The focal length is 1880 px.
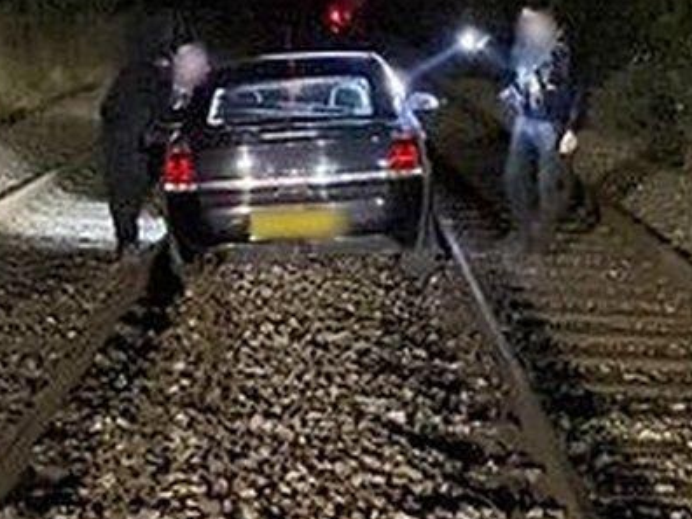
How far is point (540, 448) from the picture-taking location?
810 cm

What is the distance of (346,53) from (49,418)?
5.47 m

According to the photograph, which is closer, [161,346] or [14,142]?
[161,346]

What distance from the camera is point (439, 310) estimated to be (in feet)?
39.0

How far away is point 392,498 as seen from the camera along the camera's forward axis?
24.5ft

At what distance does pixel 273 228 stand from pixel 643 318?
2.48 meters

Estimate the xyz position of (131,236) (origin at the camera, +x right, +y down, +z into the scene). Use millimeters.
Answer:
(-1639, -174, 14407)

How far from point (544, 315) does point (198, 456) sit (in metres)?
4.37

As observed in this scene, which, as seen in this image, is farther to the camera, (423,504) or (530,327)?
(530,327)

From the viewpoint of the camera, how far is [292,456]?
8.13 metres

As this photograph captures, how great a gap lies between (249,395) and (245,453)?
1.20 m

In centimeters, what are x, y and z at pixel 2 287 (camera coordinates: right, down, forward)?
(-238, 19, 1305)

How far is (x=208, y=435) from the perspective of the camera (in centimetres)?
847

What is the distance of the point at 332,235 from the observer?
1245 centimetres

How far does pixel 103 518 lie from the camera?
7.23m

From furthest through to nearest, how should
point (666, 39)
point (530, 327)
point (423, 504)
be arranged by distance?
1. point (666, 39)
2. point (530, 327)
3. point (423, 504)

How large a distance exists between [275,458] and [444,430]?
3.19 feet

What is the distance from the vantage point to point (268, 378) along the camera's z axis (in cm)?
977

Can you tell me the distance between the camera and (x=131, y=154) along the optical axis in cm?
1408

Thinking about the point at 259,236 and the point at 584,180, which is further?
the point at 584,180

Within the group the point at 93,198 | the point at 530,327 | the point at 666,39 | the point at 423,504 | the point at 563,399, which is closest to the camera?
the point at 423,504

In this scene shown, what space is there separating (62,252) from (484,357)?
5673 mm

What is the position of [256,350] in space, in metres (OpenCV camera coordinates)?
(-0.50, 0.51, 10.56)
